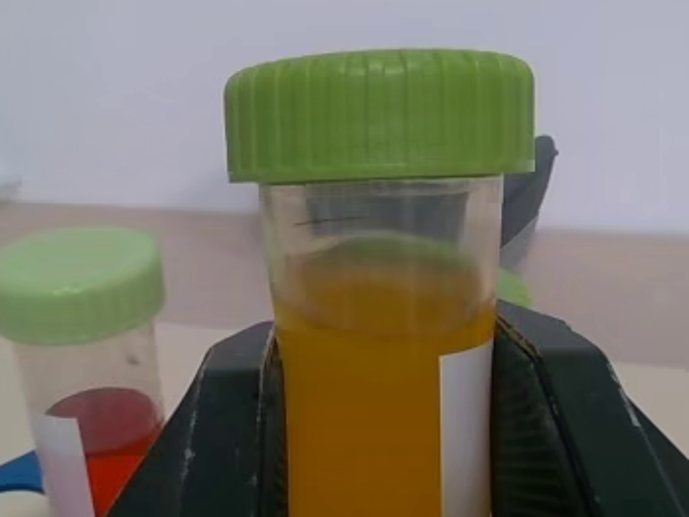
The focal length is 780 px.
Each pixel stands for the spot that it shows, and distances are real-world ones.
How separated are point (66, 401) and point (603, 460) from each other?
118 millimetres

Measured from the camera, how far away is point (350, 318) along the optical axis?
0.08 m

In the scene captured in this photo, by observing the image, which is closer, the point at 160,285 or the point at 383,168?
the point at 383,168

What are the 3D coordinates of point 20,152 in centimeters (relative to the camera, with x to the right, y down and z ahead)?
(-26.1, -8.5, 61.3)

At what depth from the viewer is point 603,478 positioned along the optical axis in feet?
0.20

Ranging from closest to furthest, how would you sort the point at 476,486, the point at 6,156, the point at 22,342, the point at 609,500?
the point at 609,500
the point at 476,486
the point at 22,342
the point at 6,156

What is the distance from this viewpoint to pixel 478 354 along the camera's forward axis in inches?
3.20

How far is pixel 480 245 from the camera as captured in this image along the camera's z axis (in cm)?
8.0

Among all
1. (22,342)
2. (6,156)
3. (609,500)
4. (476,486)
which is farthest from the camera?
(6,156)

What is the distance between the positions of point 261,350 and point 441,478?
0.02m

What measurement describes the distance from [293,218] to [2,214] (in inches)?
22.92

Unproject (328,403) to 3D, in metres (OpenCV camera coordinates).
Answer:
(-0.002, 0.015, 0.080)

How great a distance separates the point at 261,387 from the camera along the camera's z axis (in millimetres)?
76

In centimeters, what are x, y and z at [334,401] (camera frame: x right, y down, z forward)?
(-0.1, 1.5, 8.0)

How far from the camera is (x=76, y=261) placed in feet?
0.50

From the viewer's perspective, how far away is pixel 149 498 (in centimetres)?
6.2

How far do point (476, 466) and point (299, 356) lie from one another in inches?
0.88

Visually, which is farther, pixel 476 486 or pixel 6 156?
pixel 6 156

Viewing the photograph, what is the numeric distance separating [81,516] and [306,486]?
0.10 meters

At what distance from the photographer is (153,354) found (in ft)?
0.54

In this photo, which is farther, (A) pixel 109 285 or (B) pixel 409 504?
(A) pixel 109 285

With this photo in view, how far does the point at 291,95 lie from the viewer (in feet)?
0.24
